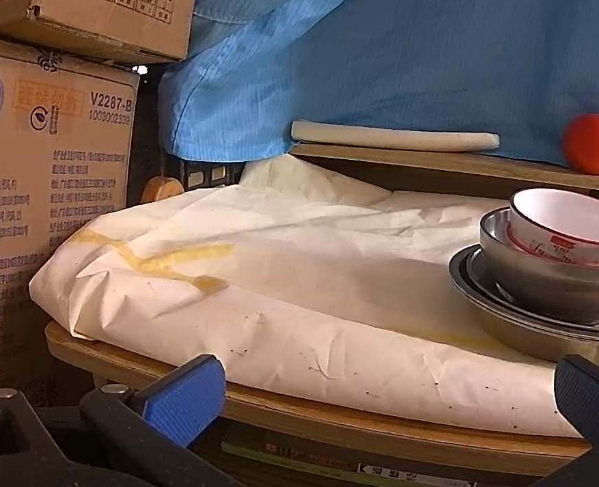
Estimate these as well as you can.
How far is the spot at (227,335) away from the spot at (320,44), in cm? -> Approximately 40.4 centimeters
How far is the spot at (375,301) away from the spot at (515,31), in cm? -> Approximately 40.5 centimeters
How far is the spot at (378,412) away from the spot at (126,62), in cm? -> Approximately 32.5 centimeters
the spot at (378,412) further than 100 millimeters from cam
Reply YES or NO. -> YES
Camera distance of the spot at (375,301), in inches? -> Approximately 12.7 inches
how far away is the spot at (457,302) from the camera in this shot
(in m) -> Approximately 0.321 meters
